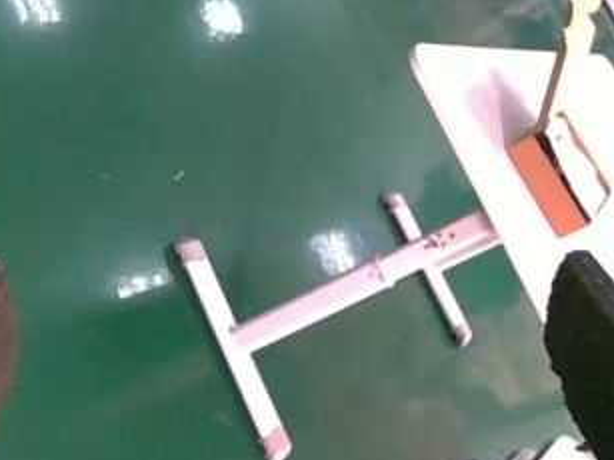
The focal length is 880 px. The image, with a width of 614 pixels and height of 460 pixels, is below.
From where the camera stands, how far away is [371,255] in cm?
249.0

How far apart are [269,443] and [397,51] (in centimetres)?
181.9

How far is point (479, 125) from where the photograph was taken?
4.696 ft

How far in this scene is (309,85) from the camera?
8.667ft

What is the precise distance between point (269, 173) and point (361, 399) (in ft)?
2.035

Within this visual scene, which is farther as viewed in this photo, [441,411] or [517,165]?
[441,411]

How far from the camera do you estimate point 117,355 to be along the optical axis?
64.11 inches

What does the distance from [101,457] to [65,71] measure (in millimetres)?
840

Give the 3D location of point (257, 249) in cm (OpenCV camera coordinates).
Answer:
(-12.6, 4.6, 210.5)

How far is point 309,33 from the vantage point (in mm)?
2782

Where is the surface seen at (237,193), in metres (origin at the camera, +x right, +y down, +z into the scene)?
(-0.177, -0.091, 2.138)

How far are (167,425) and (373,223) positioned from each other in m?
1.101

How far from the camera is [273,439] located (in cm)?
182.1

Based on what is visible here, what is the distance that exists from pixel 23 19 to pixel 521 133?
1055 millimetres

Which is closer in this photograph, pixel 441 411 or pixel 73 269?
pixel 73 269

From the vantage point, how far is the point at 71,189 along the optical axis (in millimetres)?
1724

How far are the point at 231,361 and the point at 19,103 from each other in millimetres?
687

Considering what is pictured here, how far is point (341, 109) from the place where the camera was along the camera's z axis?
2718 millimetres

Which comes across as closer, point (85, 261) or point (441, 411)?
point (85, 261)

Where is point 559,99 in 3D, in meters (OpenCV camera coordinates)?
(0.399, -0.211, 1.444)

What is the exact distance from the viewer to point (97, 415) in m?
1.539
